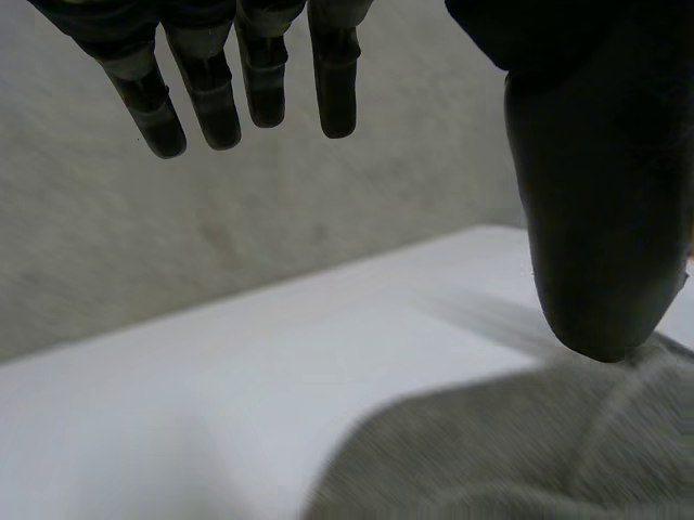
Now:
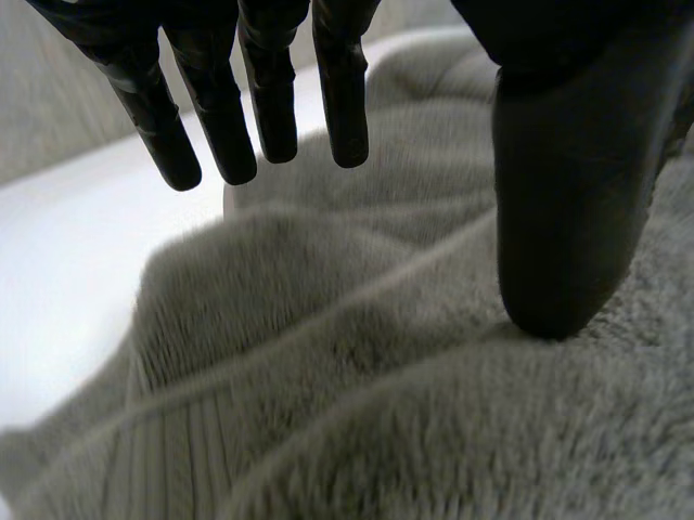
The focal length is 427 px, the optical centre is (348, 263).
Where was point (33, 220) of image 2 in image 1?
[139, 378]
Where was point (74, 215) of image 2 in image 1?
[173, 380]
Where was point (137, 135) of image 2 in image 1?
[236, 297]
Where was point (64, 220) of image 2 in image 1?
[164, 385]
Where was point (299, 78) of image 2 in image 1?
[384, 262]
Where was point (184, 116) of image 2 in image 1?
[279, 284]
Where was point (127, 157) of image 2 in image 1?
[225, 322]
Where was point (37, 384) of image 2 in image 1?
out of view
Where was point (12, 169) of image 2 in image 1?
[132, 315]
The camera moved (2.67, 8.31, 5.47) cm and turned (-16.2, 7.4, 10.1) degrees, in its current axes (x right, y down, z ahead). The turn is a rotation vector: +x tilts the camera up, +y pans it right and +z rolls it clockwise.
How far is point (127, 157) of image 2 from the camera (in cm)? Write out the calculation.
Same point in image 1: (225, 322)
Lens distortion: small
Corrected for the turn = (225, 322) rotated by (16.2, -7.4, -10.1) degrees = (166, 228)
Shift in y = 228 - 157 = 71 px
Pixels from centre = 228 - 263 = -35 px
Depth = (focal length * move down - pixels from centre * move ahead) / shift = (427 * 8.31 - (-35) * 5.47) / 71 = (3548.37 - (-191.45)) / 71 = 3739.82 / 71 = 52.7 cm
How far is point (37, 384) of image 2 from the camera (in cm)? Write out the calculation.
Same point in image 1: out of view, so can't triangulate
Depth by eye ≈ 26.0 cm
